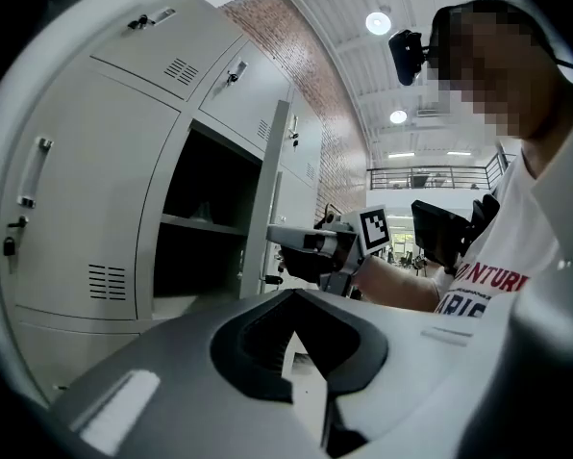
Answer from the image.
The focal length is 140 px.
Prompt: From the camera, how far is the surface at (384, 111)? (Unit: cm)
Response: Somewhere near 325.2 cm.

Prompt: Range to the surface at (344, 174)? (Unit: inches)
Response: Approximately 93.0 in.

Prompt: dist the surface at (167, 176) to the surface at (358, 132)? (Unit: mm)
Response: Around 4769 mm, point to point.

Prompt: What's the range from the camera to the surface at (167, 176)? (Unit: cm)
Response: Estimated at 21.9 cm.

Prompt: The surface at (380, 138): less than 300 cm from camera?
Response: No.

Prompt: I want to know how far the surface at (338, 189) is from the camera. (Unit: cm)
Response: 213.4 cm, roughly.

